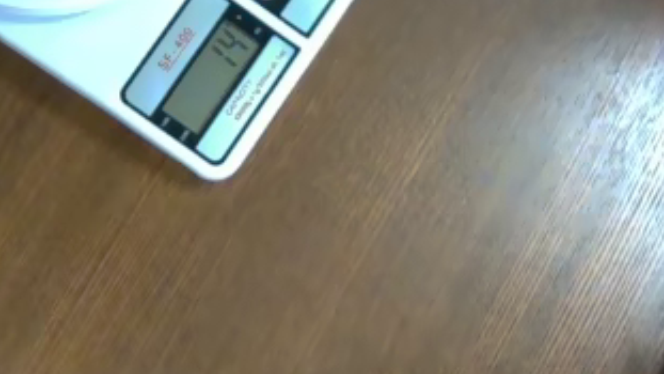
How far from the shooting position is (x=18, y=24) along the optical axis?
29.2 cm

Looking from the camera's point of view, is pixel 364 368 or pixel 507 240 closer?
pixel 364 368

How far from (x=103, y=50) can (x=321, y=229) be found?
0.129 m

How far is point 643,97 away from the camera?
14.56 inches

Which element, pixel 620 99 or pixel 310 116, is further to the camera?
pixel 620 99

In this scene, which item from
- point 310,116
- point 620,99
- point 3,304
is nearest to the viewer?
point 3,304

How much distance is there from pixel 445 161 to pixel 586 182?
6.8cm

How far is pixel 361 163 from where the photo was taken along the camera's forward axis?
0.338 m

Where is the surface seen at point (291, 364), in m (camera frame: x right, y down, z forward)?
(-0.019, 0.081, 0.318)

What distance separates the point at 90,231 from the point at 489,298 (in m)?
0.189

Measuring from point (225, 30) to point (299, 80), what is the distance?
1.76 inches

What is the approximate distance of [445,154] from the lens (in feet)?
1.137

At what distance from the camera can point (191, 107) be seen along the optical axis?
0.308 m

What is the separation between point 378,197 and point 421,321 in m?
0.061

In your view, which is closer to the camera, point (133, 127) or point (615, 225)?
point (133, 127)

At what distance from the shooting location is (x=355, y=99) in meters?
0.342

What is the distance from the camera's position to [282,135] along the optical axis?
1.092 feet

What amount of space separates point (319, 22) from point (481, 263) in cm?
13.6

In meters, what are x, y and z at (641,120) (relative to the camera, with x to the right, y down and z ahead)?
(0.146, -0.032, 0.368)

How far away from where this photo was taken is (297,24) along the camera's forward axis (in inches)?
12.82

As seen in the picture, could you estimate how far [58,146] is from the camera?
1.023ft

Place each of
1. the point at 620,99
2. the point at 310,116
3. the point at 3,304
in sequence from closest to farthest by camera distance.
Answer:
the point at 3,304, the point at 310,116, the point at 620,99

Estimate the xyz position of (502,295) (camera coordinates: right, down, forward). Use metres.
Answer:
(0.077, 0.051, 0.342)
